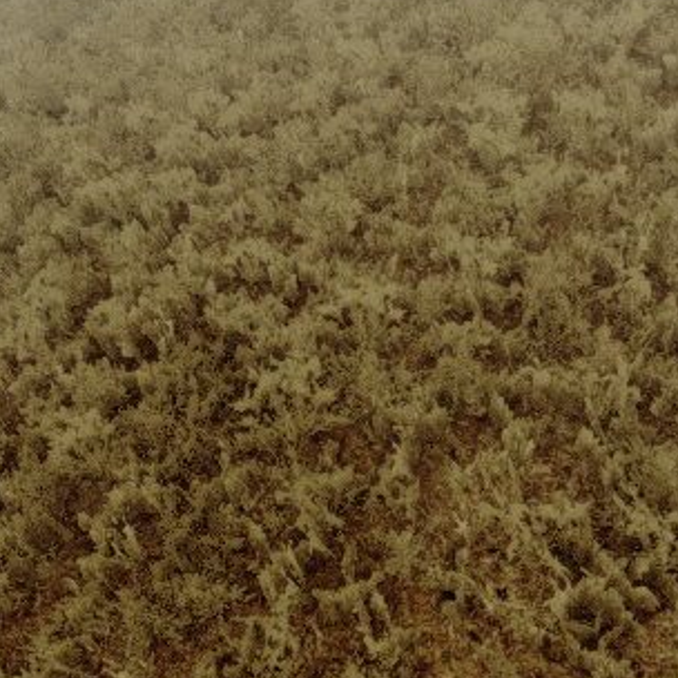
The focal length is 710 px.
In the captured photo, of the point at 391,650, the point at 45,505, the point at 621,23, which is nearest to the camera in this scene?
the point at 391,650

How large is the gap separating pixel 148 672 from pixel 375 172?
4.13 metres

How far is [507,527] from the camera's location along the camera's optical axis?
14.2ft

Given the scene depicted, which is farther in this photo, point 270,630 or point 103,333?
point 103,333

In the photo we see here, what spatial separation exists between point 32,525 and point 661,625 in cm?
378

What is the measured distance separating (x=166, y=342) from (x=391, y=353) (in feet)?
6.26

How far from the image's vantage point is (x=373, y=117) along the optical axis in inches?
284

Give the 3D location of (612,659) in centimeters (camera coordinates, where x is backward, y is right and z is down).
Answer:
(-398, 125, 148)

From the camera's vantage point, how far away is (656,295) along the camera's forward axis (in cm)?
551

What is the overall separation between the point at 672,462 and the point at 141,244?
14.8 feet

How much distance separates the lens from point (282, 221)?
6629 millimetres

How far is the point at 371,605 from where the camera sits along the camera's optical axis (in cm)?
446

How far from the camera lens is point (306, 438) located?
5.28 meters

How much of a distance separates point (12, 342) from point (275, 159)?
2961 mm

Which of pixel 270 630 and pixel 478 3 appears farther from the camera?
pixel 478 3

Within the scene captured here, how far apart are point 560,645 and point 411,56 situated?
5694 mm

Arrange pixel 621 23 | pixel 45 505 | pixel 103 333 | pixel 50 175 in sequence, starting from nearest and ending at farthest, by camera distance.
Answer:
pixel 45 505 → pixel 103 333 → pixel 621 23 → pixel 50 175

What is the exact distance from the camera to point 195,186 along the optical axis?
6772mm

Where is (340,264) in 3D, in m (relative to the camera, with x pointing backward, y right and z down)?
(-5.88, -0.02, -0.64)

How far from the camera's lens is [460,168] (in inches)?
263

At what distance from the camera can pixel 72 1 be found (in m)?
10.1

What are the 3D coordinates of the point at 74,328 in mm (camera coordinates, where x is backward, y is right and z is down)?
(-6299, -2429, -98)

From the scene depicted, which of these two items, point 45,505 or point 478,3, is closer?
point 45,505
